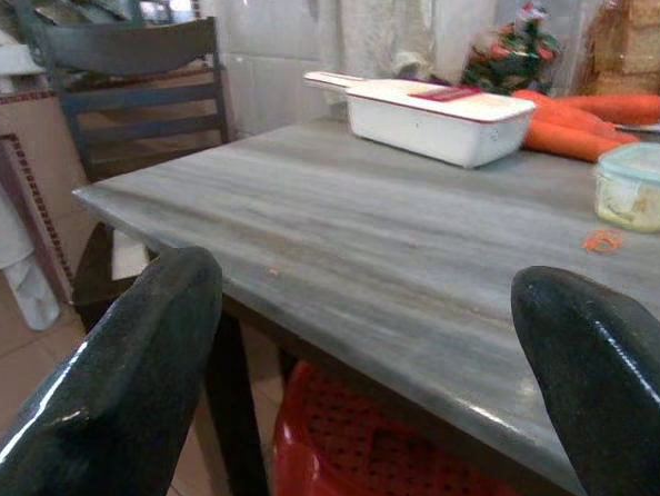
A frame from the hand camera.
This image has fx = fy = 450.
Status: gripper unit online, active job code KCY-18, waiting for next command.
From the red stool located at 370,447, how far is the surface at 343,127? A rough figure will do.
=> approximately 41 cm
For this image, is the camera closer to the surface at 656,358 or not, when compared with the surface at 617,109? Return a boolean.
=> true
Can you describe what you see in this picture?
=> Between two dark gripper fingers, I see a grey streaked table holding a white container with a grater-like top, some carrots and a lidded tub, with a red perforated plastic seat underneath and a chair by a tiled wall.
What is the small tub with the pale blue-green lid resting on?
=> It is resting on the grey table.
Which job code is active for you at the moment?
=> The active job code is KCY-18.
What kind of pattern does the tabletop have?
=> Grey streaks, like marble
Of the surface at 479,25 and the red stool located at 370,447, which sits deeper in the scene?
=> the surface at 479,25
